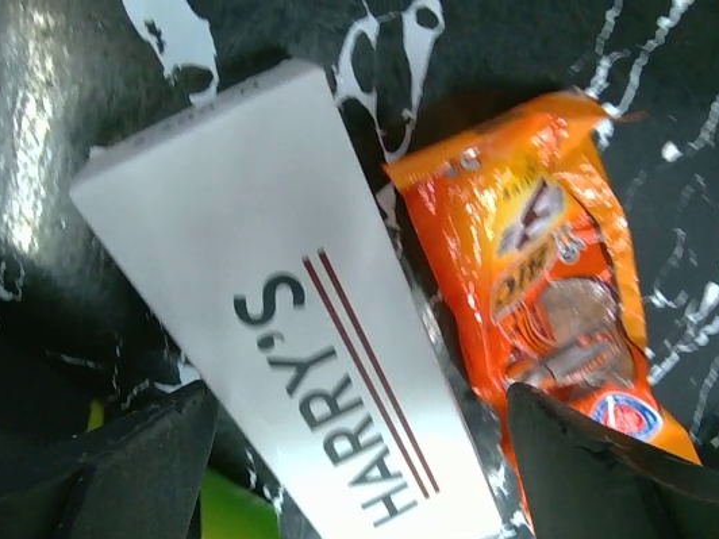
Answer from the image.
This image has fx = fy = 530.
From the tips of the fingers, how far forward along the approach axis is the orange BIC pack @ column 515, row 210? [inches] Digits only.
1.4

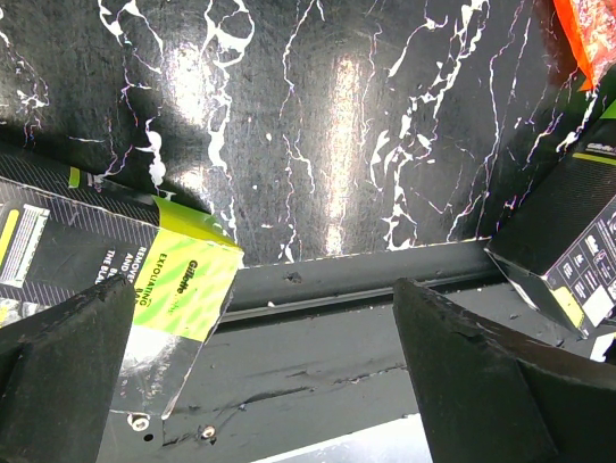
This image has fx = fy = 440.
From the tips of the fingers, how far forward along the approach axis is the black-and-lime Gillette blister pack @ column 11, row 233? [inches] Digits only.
1.0

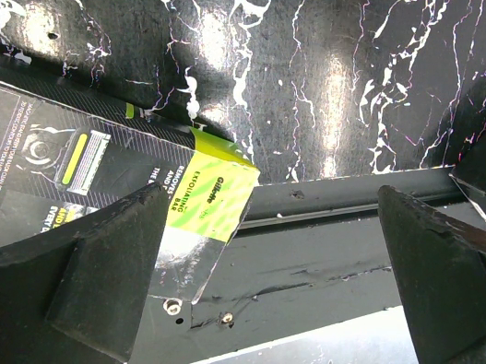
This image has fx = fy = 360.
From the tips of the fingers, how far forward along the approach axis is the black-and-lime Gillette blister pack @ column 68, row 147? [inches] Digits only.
1.2

